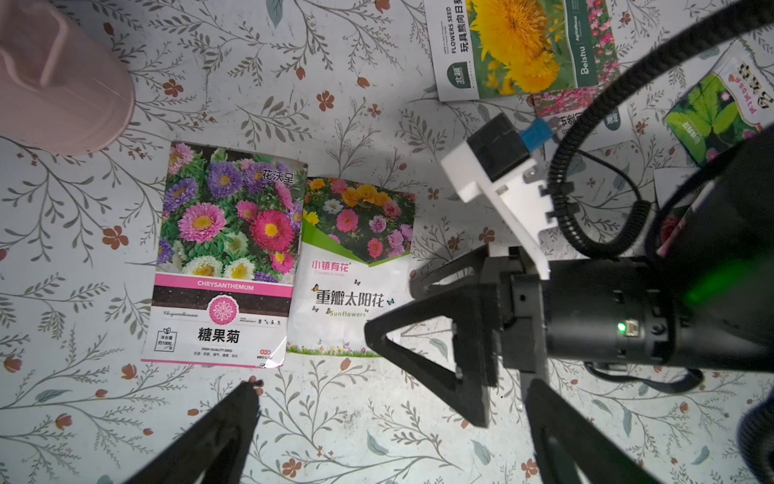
If you push the chrysanthemum packet at pixel [229, 234] sideways from its right side, as seen from the camera, does it move toward the gripper or away from the gripper?
Away from the gripper.
If the picture were mirrored top-to-bottom, would the chrysanthemum packet at pixel [229, 234] then sit nearer the top edge than the sunflower packet at pixel [506, 47]?
Yes.
Which direction, left or right, must x grow across the image so that the sunflower packet at pixel [506, 47] gets a larger x than the chrysanthemum packet at pixel [229, 234]?
Right.
Cutting away the image from the top down, is the sunflower packet at pixel [506, 47] gone before the chrysanthemum packet at pixel [229, 234]?
Yes.
If the gripper moved right, as seen from its wrist camera, would that carry it toward the sunflower packet at pixel [506, 47]?
Yes.
